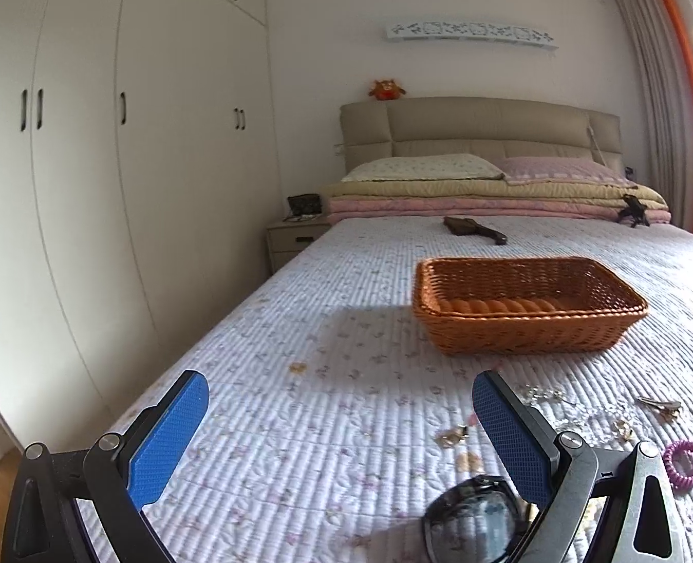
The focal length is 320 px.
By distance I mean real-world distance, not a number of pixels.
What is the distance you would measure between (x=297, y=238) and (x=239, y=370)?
1.57 metres

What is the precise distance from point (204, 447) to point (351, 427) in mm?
130

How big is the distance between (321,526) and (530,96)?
7.416ft

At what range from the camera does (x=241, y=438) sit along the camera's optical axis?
24.0cm

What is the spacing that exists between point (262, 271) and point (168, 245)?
79.6 centimetres

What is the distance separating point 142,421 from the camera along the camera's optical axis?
73 millimetres

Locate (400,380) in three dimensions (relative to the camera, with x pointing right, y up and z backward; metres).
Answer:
(0.054, -0.098, -0.303)

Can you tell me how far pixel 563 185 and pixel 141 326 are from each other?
1.79 m

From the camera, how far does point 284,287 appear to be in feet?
1.92

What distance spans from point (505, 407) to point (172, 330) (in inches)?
51.40

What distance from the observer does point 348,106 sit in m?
1.73

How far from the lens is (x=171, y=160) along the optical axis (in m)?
1.10

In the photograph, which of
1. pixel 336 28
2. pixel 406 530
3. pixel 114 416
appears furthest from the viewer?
pixel 336 28

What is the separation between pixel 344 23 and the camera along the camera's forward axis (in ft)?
5.32

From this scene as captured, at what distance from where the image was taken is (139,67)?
814 mm

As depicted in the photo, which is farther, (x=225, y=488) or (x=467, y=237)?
(x=467, y=237)

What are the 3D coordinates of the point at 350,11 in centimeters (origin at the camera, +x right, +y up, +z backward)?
(3.1, 183.6, -157.6)

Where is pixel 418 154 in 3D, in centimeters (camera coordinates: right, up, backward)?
(41.2, 72.0, -166.9)

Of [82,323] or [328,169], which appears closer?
[82,323]

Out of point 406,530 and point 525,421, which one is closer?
point 525,421

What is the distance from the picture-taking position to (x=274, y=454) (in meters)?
0.22

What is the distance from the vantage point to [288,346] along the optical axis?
1.259 ft

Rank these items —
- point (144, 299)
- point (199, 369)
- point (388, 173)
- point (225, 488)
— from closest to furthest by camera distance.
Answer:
point (225, 488) < point (199, 369) < point (144, 299) < point (388, 173)
